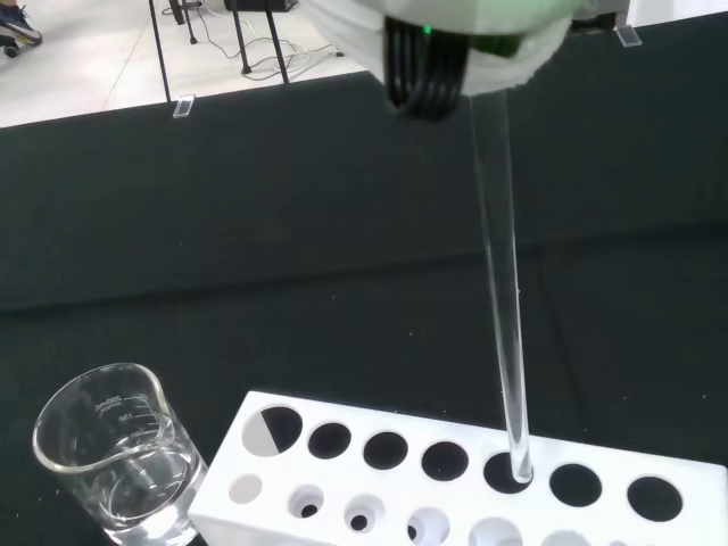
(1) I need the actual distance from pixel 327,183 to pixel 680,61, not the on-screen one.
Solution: 382 mm
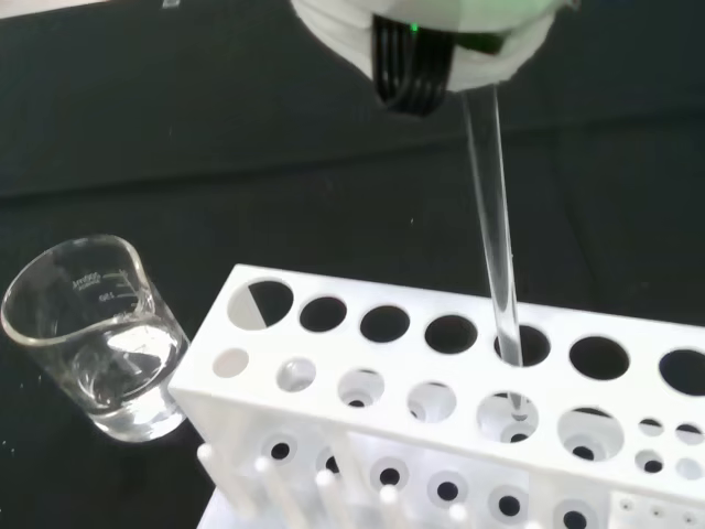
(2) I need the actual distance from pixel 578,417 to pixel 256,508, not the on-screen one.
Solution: 162 mm
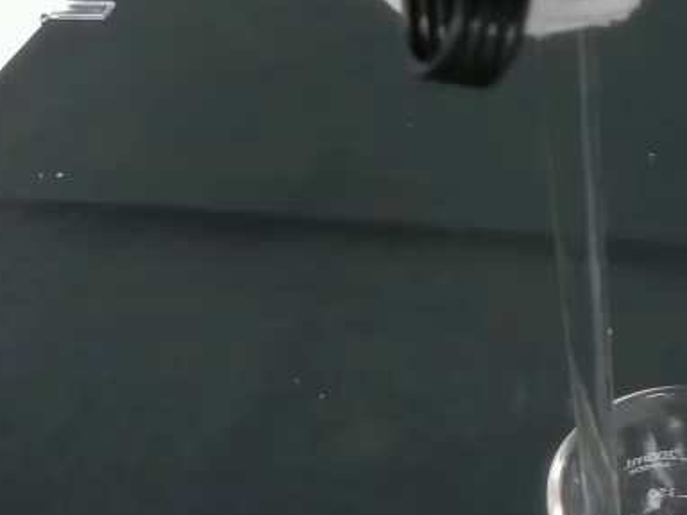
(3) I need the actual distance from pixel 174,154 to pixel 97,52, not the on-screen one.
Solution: 132 mm
